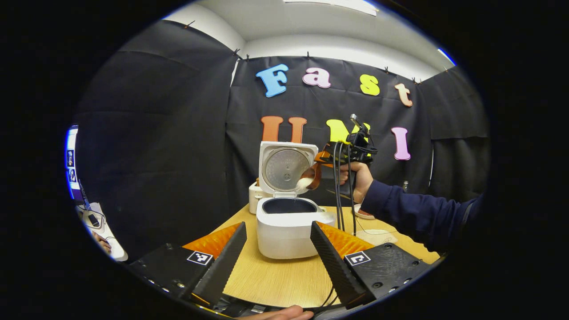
Euclidean the surface at 368,128–the surface at 278,74 (centimeters) = 83
the surface at 368,128 range from camera (centimeters) = 87
front-most of the surface at 348,251, the surface at 320,64 = surface at 348,251
camera depth of the surface at 274,126 (centimeters) = 94
camera range gap the surface at 252,150 over the surface at 187,170 (centimeters) = 28
spatial distance the surface at 274,126 to the surface at 320,64 (centimeters) = 73
true distance the surface at 252,150 to the surface at 348,251 (centimeters) = 91
the surface at 278,74 z distance from camera (centimeters) = 90
